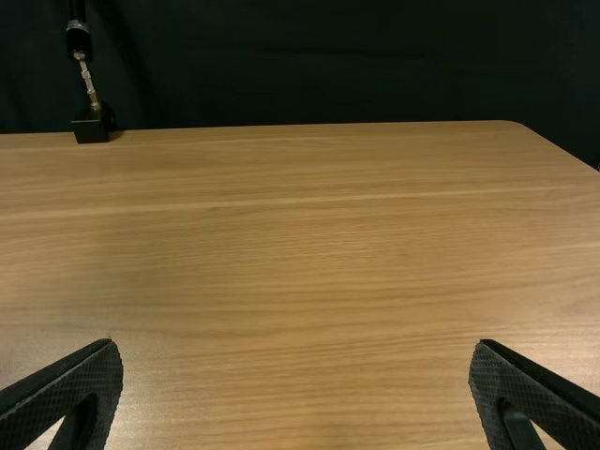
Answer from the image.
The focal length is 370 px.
Between the spot at pixel (201, 144) and the spot at pixel (421, 180), the greater distance from the camera belongs to the spot at pixel (201, 144).
The distance from the spot at pixel (520, 122) to the spot at pixel (181, 392) is seventy-five centimetres.
The spot at pixel (103, 119) has a depth from the camera of fifty-four centimetres.
